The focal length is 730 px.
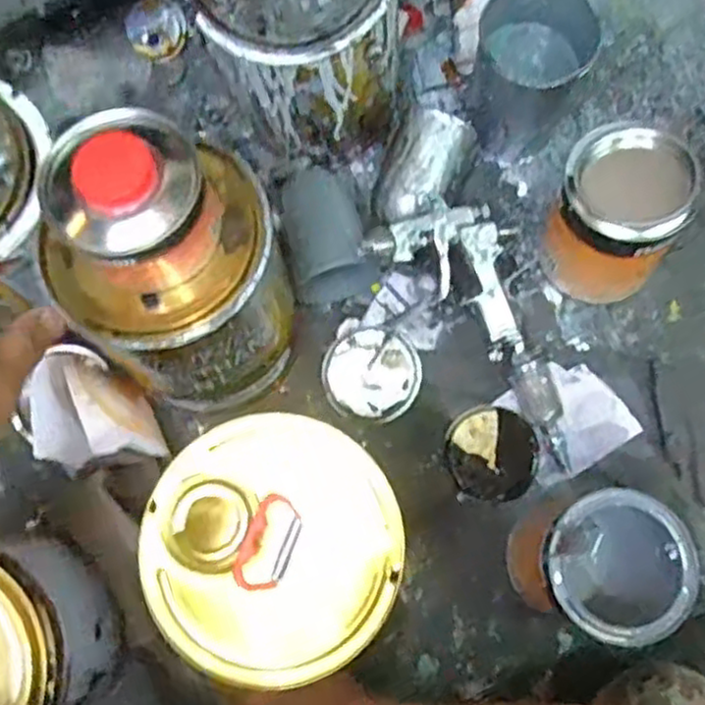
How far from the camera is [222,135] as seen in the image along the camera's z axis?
774 mm

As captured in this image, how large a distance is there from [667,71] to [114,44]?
0.588m

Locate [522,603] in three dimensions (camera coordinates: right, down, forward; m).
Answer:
(0.151, 0.222, 0.644)

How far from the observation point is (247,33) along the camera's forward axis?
0.535 m

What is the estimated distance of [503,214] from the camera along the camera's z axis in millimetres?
735

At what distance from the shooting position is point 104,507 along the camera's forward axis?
1.843 feet

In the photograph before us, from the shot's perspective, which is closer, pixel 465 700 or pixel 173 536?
pixel 173 536

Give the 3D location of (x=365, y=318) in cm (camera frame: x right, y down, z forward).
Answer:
(1.3, -3.2, 68.7)

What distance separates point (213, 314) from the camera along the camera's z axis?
1.605ft

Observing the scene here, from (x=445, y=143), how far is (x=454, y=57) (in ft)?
0.503

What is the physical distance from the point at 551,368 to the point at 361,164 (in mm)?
284

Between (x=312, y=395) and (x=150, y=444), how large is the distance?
15.1cm

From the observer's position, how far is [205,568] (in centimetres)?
46.2

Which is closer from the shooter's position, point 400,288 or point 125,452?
point 125,452

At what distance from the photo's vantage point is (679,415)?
2.205 ft

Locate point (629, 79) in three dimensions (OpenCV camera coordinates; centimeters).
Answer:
(29.5, -29.1, 77.2)

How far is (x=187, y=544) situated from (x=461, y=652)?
30.1 cm

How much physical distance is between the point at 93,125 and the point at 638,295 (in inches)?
20.00

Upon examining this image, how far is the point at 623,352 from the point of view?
0.697 m

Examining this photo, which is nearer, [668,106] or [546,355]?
[546,355]

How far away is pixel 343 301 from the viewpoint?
0.710 m

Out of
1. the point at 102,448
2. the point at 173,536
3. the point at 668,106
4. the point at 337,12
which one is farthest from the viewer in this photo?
the point at 668,106

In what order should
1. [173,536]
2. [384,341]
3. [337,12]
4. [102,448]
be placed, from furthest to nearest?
1. [384,341]
2. [102,448]
3. [337,12]
4. [173,536]
